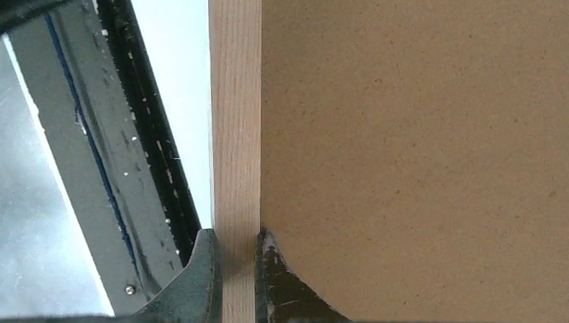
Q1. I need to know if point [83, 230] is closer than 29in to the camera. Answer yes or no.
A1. yes

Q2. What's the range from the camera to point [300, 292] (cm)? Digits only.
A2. 8.9

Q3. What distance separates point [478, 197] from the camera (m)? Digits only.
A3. 0.204

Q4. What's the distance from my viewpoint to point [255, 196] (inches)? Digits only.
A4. 5.2

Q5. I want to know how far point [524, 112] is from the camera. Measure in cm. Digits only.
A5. 20.5

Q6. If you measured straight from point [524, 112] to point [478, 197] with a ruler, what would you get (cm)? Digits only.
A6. 4.4

